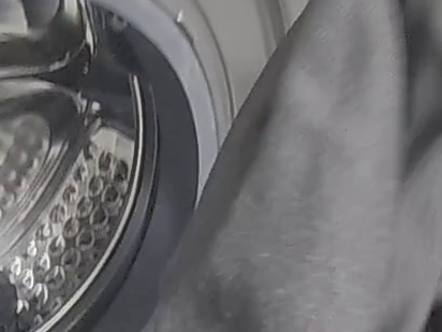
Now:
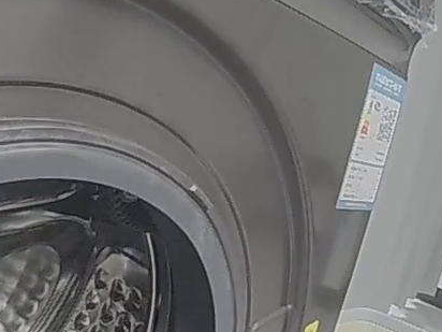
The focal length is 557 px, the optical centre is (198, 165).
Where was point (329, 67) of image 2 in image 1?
out of view
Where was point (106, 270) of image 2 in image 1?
[95, 143]
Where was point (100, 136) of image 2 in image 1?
out of view
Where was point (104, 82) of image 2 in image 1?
out of view
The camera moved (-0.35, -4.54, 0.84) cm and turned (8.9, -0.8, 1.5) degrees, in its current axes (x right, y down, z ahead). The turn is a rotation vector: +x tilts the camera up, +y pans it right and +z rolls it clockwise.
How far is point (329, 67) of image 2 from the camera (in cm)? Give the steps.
Match in image 1: out of view, so can't triangulate
Estimated depth: about 35.4 cm
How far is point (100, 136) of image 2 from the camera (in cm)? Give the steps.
Match in image 1: out of view, so can't triangulate
Estimated depth: about 25.2 cm
